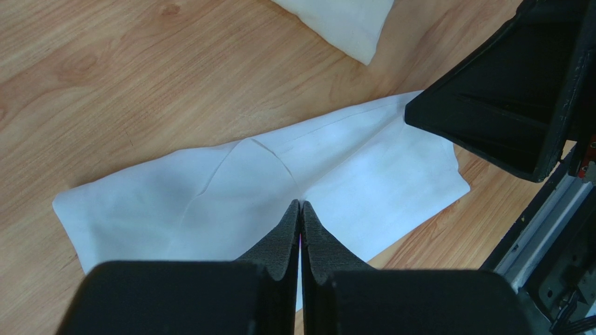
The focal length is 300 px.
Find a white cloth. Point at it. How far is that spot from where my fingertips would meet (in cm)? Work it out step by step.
Where the fingertips would meet: pixel (300, 209), depth ≈ 14.9 cm
White cloth: pixel (189, 206), depth ≈ 15.1 cm
Ahead = object depth - fingertip depth = 15.1 - 14.9 = 0.2 cm
Right of the fingertips ≈ -5.6 cm
Down from the fingertips ≈ -0.1 cm
Distance = sqrt(ahead^2 + right^2 + down^2) = sqrt(0.2^2 + (-5.6)^2 + (-0.1)^2) = 5.6 cm
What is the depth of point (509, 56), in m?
0.123
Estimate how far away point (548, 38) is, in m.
0.111
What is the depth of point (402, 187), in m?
0.197
